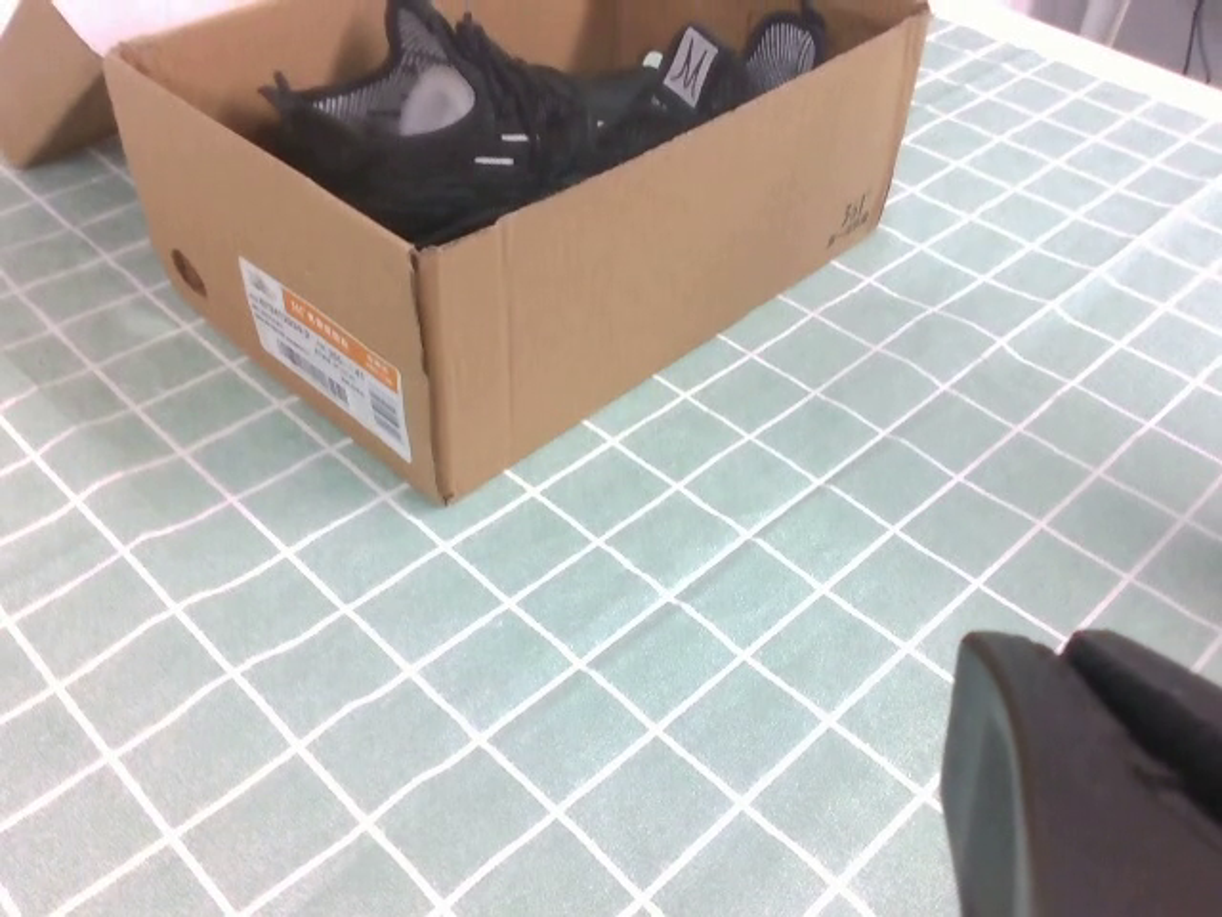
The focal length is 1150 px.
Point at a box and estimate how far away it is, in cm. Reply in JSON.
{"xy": [631, 268], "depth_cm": 46.2}
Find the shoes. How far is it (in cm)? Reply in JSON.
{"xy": [480, 125], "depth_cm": 51.1}
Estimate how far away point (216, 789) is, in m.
0.37
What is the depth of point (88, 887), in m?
0.34
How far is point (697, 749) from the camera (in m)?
0.38
